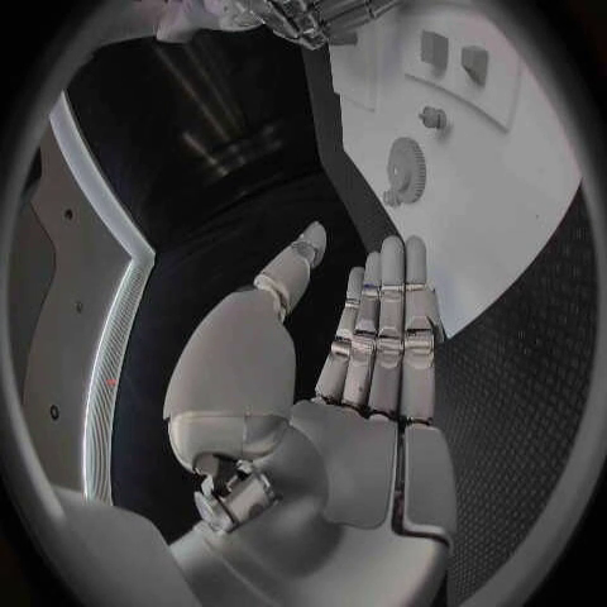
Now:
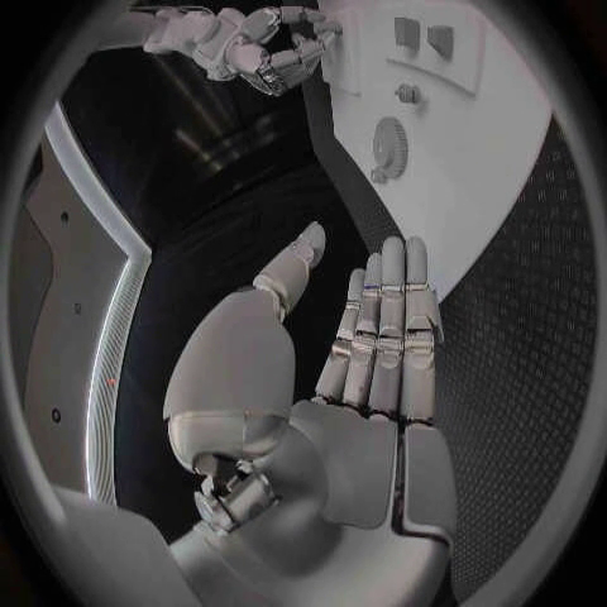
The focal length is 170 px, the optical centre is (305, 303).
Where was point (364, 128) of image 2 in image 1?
[377, 145]
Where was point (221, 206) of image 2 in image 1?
[226, 211]
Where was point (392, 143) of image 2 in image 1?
[409, 166]
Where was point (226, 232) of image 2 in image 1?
[230, 237]
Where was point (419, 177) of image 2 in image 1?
[436, 205]
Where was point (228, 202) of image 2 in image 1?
[232, 208]
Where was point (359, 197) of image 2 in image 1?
[368, 214]
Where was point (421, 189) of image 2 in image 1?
[438, 217]
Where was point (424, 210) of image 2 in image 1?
[439, 240]
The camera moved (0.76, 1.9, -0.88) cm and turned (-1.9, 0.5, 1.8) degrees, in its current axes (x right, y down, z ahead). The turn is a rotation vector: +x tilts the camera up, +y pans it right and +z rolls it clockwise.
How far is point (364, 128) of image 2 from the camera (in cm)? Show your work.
Match in image 1: (377, 145)
Lens distortion: too large to triangulate
Estimated depth ≈ 20.6 cm
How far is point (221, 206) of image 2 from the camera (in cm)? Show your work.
Match in image 1: (226, 211)
Lens distortion: too large to triangulate
Estimated depth ≈ 177.7 cm
